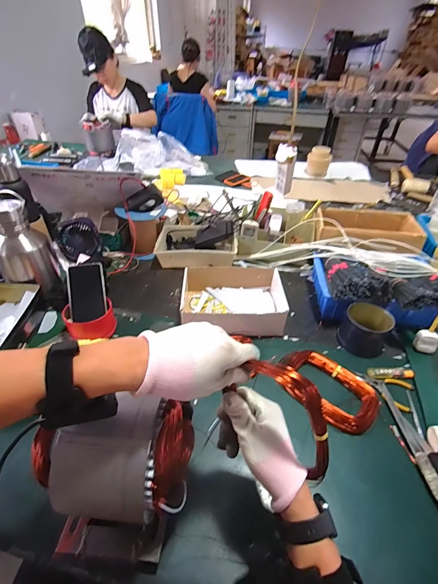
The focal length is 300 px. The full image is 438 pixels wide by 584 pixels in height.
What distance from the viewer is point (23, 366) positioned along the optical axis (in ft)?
0.79

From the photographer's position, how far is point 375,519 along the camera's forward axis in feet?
1.46

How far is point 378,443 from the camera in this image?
0.51 metres

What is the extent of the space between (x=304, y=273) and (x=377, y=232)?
22.2cm

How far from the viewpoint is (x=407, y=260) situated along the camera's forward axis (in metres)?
0.69

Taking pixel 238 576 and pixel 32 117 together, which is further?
pixel 32 117

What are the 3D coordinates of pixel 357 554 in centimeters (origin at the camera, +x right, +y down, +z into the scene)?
(19.5, 36.9, 41.6)

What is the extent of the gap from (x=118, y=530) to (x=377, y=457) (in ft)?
1.37

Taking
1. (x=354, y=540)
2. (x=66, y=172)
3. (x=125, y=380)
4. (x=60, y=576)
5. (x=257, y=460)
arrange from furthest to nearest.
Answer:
(x=66, y=172)
(x=60, y=576)
(x=354, y=540)
(x=257, y=460)
(x=125, y=380)

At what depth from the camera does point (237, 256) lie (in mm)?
932

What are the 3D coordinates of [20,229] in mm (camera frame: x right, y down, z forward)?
(-452, -144, 674)

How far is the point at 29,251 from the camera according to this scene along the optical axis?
2.259 feet

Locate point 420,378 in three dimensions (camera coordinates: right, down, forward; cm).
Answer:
(41.5, 17.9, 60.9)

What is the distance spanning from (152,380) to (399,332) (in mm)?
661

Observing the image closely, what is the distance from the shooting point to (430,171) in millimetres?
2035

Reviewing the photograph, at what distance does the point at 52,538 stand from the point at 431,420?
25.02 inches

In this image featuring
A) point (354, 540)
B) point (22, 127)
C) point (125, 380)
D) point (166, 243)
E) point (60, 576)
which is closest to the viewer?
point (125, 380)

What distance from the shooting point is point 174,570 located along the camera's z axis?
38.9cm

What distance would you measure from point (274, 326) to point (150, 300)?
338 mm

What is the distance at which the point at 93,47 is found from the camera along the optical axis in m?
1.60

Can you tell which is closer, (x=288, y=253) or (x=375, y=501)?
(x=375, y=501)

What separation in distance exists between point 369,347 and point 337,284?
6.07 inches

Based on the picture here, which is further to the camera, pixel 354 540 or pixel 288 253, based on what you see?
pixel 288 253
